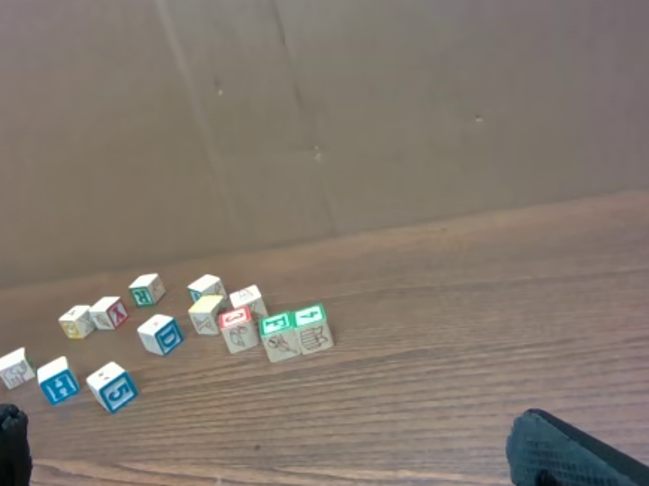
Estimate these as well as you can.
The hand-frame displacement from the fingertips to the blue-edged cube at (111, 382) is 16 centimetres to the left, 22 centimetres down and 28 centimetres forward.
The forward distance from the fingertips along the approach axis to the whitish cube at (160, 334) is 35 centimetres.
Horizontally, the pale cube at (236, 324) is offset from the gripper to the left.
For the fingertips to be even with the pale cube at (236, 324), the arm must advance 32 centimetres.
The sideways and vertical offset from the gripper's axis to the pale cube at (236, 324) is 4 centimetres to the left and 18 centimetres down.
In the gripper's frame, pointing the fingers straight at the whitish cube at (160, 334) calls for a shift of 13 centimetres to the left and 21 centimetres down.
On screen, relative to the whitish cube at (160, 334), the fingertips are lower.
